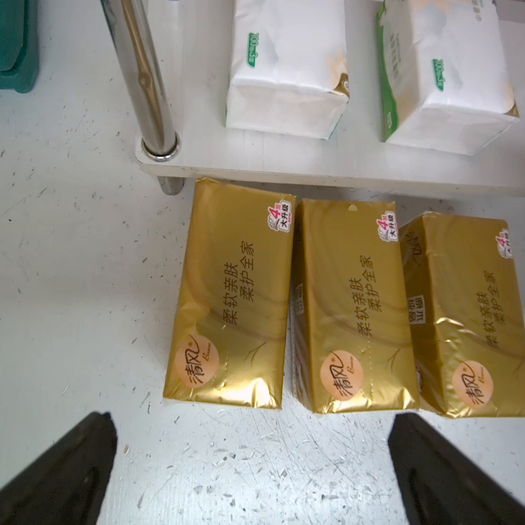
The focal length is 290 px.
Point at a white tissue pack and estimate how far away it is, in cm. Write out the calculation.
Location: (288, 77)
Edges: (230, 69), (347, 69)
Span in pixels = 347 - 230 = 117 px
True span ≈ 8.5 cm
Distance from the camera = focal length · true span / span in pixels = 290 · 8.5 / 117 = 21.1 cm
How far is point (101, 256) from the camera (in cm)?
27.6
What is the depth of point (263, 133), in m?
0.254
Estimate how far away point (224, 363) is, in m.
0.198
